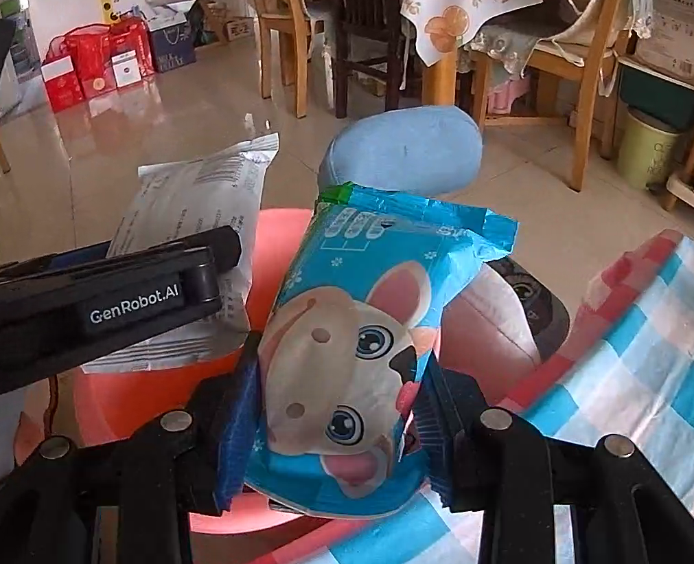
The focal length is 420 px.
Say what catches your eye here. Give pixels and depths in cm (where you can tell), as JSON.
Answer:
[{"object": "basin", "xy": [274, 232], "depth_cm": 30.9}, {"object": "cartoon rabbit", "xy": [364, 356], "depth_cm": 9.8}, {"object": "blue-and-white checked tablecloth", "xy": [686, 438]}, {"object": "light blue cushion", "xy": [405, 156], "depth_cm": 52.2}]

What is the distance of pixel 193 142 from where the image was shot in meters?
1.581

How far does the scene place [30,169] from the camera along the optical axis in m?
1.553

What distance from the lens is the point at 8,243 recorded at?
1.152 m

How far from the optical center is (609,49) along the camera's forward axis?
1.053 metres

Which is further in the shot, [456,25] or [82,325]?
[456,25]

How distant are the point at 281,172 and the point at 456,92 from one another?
73.2 centimetres

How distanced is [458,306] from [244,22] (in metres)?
3.470

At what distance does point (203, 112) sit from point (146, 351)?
6.458 ft

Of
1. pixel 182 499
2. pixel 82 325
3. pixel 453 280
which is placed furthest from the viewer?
pixel 453 280

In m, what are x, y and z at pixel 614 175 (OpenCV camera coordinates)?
(0.977, -0.357, 1.268)

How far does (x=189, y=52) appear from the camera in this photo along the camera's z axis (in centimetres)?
247.1

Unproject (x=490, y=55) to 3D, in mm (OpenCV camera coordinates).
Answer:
(464, -705, 1137)

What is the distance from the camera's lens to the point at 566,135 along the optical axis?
148.0 centimetres

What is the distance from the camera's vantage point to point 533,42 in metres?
1.018

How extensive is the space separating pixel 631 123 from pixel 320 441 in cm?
153.8

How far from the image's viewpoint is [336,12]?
131.9cm

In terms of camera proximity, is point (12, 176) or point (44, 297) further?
point (12, 176)
